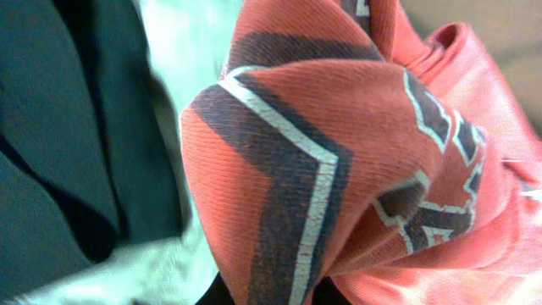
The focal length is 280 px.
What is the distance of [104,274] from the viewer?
0.15 m

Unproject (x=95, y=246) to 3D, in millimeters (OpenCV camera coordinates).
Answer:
(-82, 43, 125)

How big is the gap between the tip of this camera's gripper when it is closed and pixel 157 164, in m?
0.08

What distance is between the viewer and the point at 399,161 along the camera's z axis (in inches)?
2.96

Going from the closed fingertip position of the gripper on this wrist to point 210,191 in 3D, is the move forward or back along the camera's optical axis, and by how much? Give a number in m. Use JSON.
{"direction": "back", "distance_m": 0.028}

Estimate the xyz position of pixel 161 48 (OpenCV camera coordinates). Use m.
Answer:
(-0.062, -0.057, 0.151)

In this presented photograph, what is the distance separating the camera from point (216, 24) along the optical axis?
0.16 metres

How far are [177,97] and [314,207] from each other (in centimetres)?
12.0

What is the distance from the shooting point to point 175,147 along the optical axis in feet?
0.50

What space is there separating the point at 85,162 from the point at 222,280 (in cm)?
10.1

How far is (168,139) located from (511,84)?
24.8 centimetres

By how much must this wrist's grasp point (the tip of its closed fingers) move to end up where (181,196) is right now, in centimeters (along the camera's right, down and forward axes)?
(-5.0, -0.9, 5.8)

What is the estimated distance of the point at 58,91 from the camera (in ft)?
0.39

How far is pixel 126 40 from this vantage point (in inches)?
5.40

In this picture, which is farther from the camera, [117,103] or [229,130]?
[117,103]

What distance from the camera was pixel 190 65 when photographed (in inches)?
6.11

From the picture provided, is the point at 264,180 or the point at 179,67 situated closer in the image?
the point at 264,180

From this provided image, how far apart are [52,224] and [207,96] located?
10.6cm

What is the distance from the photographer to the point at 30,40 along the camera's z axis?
0.11m

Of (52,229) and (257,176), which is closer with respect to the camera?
(257,176)

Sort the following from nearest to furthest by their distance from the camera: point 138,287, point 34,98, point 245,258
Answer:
point 245,258 < point 34,98 < point 138,287

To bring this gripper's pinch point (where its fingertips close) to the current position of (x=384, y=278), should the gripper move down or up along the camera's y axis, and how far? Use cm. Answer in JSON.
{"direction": "down", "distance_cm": 3.9}

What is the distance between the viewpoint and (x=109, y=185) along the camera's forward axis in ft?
0.42

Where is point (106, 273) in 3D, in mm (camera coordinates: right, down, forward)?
(-93, 67, 151)

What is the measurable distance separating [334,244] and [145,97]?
0.12 meters

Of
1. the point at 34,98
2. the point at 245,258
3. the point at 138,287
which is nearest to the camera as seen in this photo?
the point at 245,258
